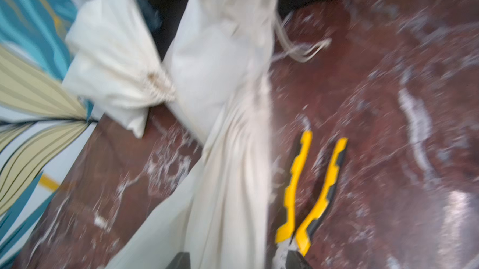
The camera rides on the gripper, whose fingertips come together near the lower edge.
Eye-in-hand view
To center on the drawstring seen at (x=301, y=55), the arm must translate right.
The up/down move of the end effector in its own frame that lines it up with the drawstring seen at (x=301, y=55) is 3.6 inches up.
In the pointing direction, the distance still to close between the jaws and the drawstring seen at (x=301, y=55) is 9.9 inches.
